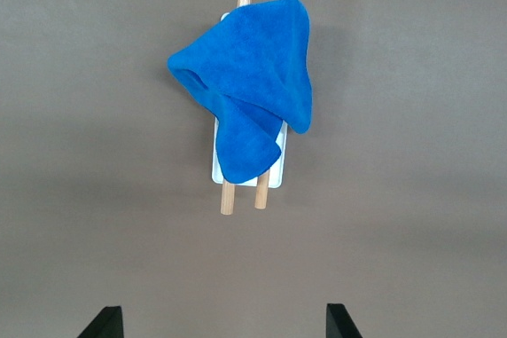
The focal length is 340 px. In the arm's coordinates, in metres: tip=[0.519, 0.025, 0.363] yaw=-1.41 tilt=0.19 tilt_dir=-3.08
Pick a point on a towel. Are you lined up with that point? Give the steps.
Towel: pixel (244, 71)
Spot straight below the gripper: (242, 181)
Offset right in the image: about 0.005 m
Offset up in the image: about 0.117 m
Image right, in the arm's axes = (cos(yaw), sin(yaw)) = (cos(-1.41), sin(-1.41)) = (0.160, -0.987)
Image up, in the arm's axes = (-sin(yaw), cos(yaw)) = (0.987, 0.160)
Move = offset right * image right + offset up * image up = 0.005 * (0.160, -0.987) + 0.117 * (0.987, 0.160) = (0.116, 0.014) m
Goal = tip + move = (0.519, 0.025) + (0.116, 0.014) = (0.635, 0.039) m
Distance to move = sqrt(0.116^2 + 0.014^2) = 0.117 m
Lined up (within 0.02 m)? 0.117 >= 0.02, so no
